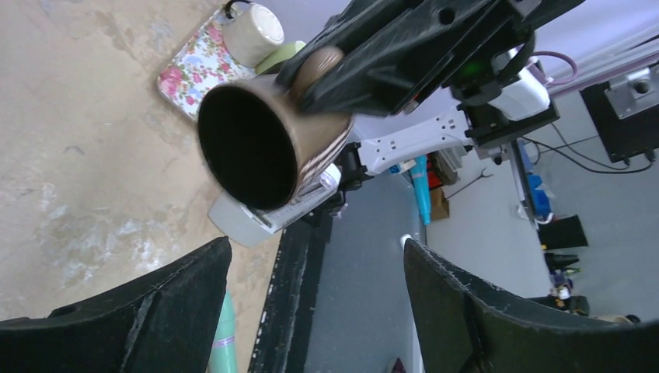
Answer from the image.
Along the viewing direction, how far away is pixel [535, 176] in meters? A rough figure will do. Leave out the unit.

2.7

How much deeper does pixel [368, 226] sit in the image than pixel [71, 20] in meters? A rough figure will do. Leave out the unit.

0.4

At which pixel can you see a mug, and how far away, in meters? Don't guess: give "null" if it isn't shown.

[264, 144], 0.2 m

